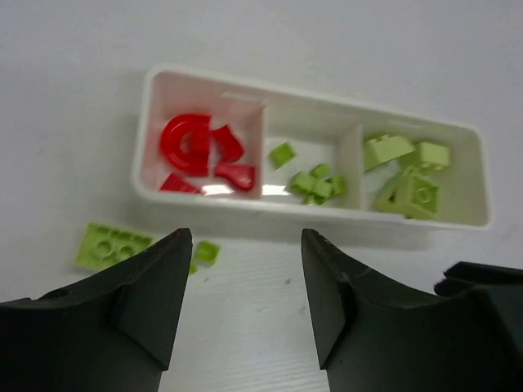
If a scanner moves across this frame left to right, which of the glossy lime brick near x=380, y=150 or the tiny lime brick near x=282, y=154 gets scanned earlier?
the tiny lime brick
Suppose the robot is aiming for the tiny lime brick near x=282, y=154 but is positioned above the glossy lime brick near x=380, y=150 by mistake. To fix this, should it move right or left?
left
